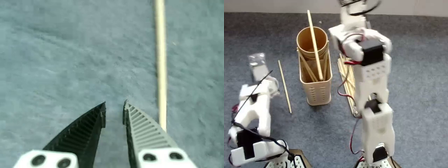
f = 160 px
Input: Give the depth of the loose pale wooden chopstick at (160, 52) relative to the camera.
Output: 12.5 cm
Input: Say the depth of pixel (118, 93).
Output: 13.0 cm
Input: Tell me the distance between pixel (20, 39) and the loose pale wooden chopstick at (160, 52).
Output: 11.3 cm
Input: How far is pixel (107, 127) from where the picture was taken?
Output: 13.3 cm
Input: How far away from the viewer does pixel (121, 162) sit?
Output: 13.5 cm
Input: If I drew a straight line from pixel (130, 65) to pixel (118, 93), how long would it be?
Output: 2.4 cm
Input: For this image, determine the depth of pixel (20, 39).
Output: 12.8 cm
Input: Estimate the true distance between pixel (121, 162) and pixel (192, 88).
Output: 8.6 cm
